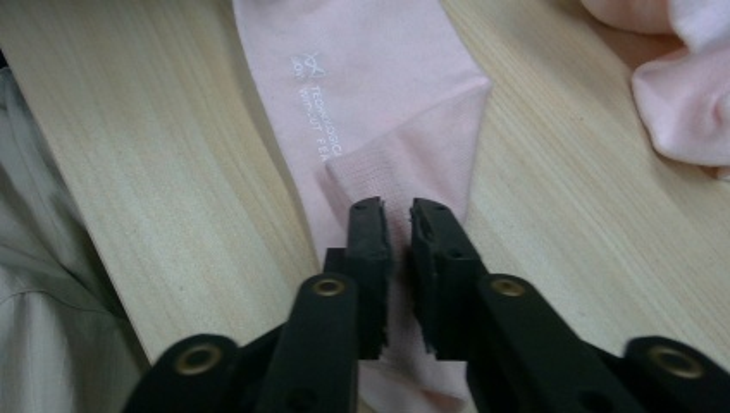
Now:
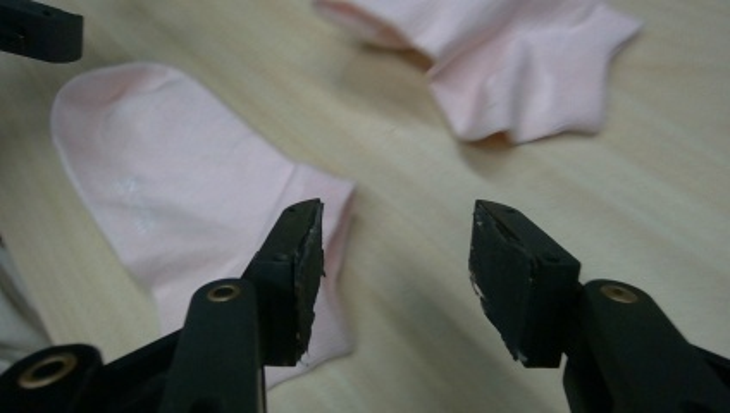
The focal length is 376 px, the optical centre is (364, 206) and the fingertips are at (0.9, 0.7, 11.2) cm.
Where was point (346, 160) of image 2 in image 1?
[527, 136]
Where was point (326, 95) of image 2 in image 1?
[507, 48]
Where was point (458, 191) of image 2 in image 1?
[647, 213]
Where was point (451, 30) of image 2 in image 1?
[718, 25]
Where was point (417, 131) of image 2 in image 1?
[609, 128]
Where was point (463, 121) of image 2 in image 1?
[669, 134]
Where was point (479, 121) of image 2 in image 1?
[702, 145]
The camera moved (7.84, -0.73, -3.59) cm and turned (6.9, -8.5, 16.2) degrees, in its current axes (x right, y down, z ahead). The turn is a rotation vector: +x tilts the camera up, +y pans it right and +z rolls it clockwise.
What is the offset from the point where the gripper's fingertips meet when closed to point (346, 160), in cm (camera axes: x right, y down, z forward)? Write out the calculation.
In image 1: (527, 136)
Lens distortion: small
With the camera's turn undone = (527, 136) rotated by (-6.9, 8.5, -16.2) degrees = (571, 125)
Shift in x = 571 − 346 = 225 px
Pixels from centre = 571 − 364 = 207 px
Depth = (focal length × move right − pixels from centre × move ahead) / shift = (376 × 7.84 − 207 × (-3.59)) / 225 = (2947.84 − (-743.13)) / 225 = 3690.97 / 225 = 16.4 cm
Right of the camera = (x − centre x) × depth / focal length = (346 − 364) × 16.4 / 376 = -0.8 cm
Down from the camera = (y − centre y) × depth / focal length = (160 − 206) × 16.4 / 376 = -2.0 cm
Offset = (right, down, depth) − fingertips = (-0.8, -2.0, 16.4) − (0.9, 0.7, 11.2) = (-1.7, -2.7, 5.2) cm
Would closing now pinch that exact spot? no
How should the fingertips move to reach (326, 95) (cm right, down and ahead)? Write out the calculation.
In image 1: (507, 48)
Lens distortion: small
With the camera's turn undone = (507, 48) rotated by (-6.9, 8.5, -16.2) degrees = (520, 50)
Shift in x = 520 − 326 = 194 px
Pixels from centre = 520 − 364 = 156 px
Depth = (focal length × move right − pixels from centre × move ahead) / shift = (376 × 7.84 − 156 × (-3.59)) / 194 = (2947.84 − (-560.04)) / 194 = 3507.88 / 194 = 18.1 cm
Right of the camera = (x − centre x) × depth / focal length = (326 − 364) × 18.1 / 376 = -1.8 cm
Down from the camera = (y − centre y) × depth / focal length = (95 − 206) × 18.1 / 376 = -5.3 cm
Offset = (right, down, depth) − fingertips = (-1.8, -5.3, 18.1) − (0.9, 0.7, 11.2) = (-2.7, -6.0, 6.9) cm
Would closing now pinch that exact spot? no
